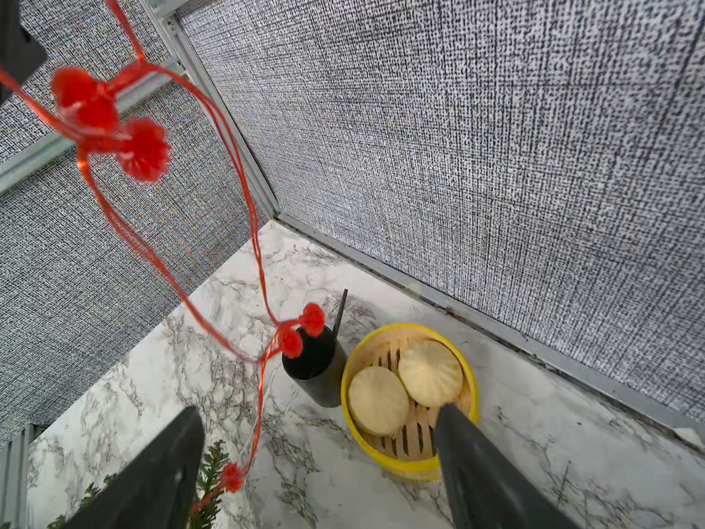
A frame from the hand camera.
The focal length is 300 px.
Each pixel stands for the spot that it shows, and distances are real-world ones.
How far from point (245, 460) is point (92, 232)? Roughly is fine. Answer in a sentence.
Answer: The distance of point (92, 232) from point (245, 460) is about 541 millimetres.
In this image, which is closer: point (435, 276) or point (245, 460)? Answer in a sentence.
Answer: Of point (435, 276) and point (245, 460), the shallower in depth is point (245, 460).
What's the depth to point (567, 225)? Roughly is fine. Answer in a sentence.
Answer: The camera is separated from point (567, 225) by 314 millimetres.
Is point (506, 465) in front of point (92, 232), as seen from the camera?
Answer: Yes.
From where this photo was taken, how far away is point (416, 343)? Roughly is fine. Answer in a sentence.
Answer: In this image, the depth of point (416, 343) is roughly 410 millimetres.
